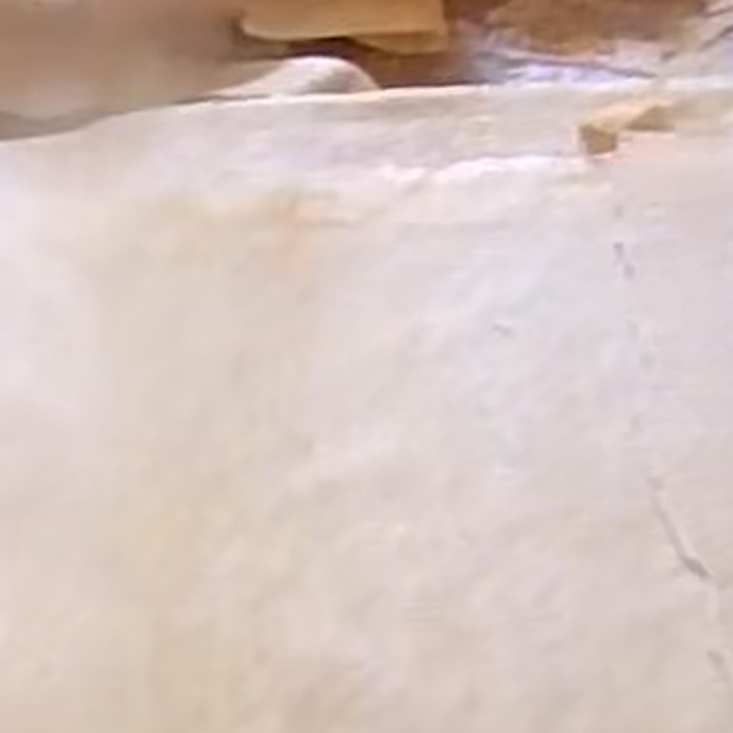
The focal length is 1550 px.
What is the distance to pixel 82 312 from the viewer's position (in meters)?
0.445

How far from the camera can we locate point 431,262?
17.72 inches

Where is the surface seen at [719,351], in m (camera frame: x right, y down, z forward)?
(0.094, -0.004, 0.433)

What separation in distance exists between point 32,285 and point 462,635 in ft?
0.538

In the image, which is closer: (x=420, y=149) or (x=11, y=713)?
(x=11, y=713)

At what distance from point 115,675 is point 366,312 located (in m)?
0.123

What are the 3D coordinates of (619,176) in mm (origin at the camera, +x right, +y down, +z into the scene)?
(74, -56, 467)

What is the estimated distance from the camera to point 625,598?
0.396 m

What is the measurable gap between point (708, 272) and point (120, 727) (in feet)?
0.670

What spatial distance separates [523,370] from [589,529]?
4.9 cm

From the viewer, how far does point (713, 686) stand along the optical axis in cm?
38.5

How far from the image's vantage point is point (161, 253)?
1.485 feet

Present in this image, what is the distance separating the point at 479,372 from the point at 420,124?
3.85 inches

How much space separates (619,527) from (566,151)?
0.418 ft

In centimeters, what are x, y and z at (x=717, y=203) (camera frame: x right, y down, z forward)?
(10.0, -4.7, 46.1)

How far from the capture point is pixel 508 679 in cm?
38.5

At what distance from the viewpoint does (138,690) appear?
38.8 centimetres

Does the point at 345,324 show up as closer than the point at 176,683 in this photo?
No

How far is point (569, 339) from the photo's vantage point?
436 millimetres

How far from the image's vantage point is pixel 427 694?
383 millimetres
